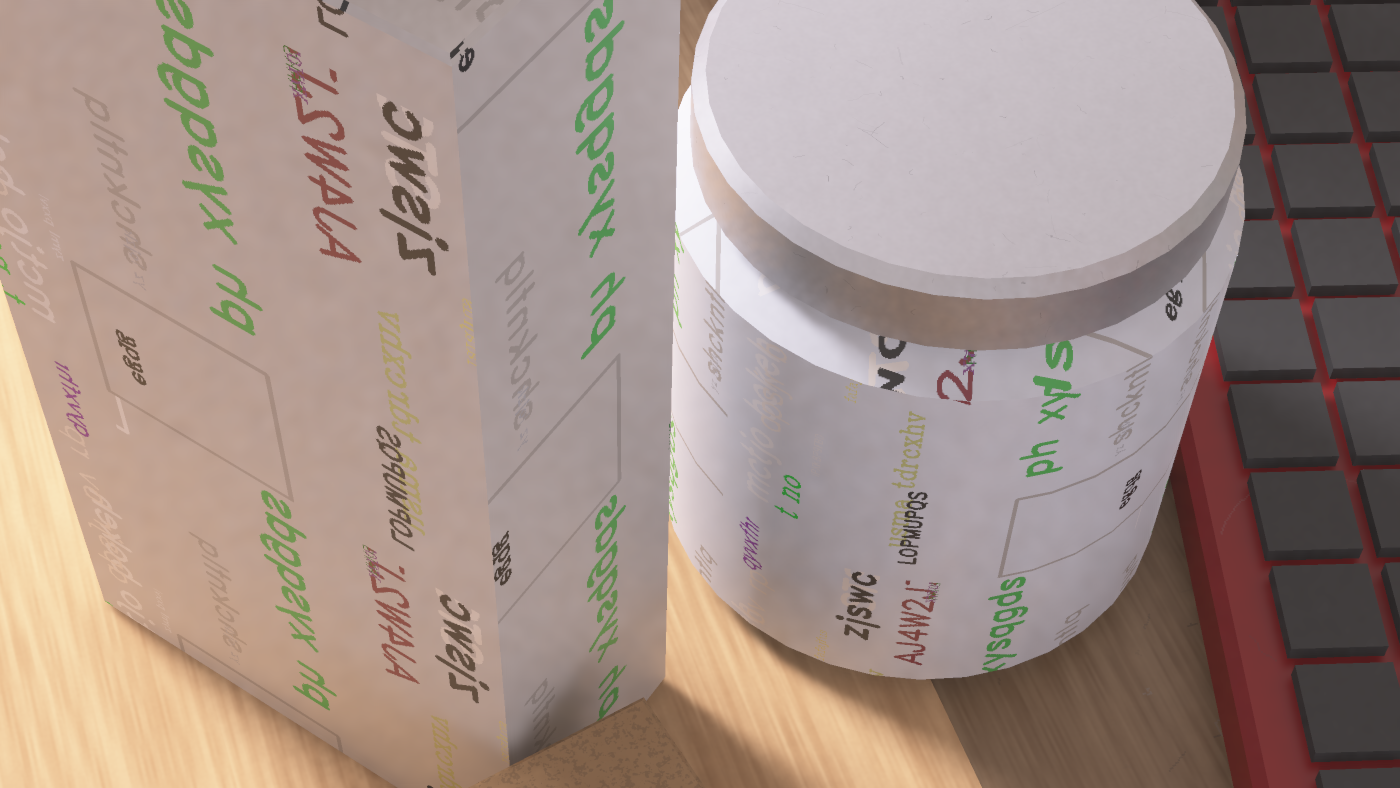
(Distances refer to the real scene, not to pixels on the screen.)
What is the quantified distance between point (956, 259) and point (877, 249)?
0.011 meters

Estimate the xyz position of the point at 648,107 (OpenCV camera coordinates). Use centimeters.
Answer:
(-0.6, -3.4, 28.2)

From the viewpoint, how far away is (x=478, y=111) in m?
0.245

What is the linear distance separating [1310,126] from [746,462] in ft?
0.512

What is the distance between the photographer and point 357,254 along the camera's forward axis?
0.273m

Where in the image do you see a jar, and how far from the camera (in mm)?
(942, 312), 322 mm

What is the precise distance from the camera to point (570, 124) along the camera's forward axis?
266mm

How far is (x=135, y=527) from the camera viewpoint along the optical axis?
0.371m

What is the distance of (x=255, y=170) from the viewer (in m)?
0.273

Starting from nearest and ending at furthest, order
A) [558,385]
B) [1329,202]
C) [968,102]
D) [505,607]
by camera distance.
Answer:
[558,385]
[505,607]
[968,102]
[1329,202]

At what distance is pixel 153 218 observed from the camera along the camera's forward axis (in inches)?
11.65

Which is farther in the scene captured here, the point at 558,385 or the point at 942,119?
the point at 942,119

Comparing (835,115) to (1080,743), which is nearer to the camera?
(835,115)

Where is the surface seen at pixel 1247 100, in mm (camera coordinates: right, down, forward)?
(107, -57, 464)

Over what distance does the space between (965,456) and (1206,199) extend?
50 millimetres

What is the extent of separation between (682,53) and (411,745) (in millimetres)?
178

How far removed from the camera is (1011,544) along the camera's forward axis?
0.362 m

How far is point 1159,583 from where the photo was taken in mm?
412
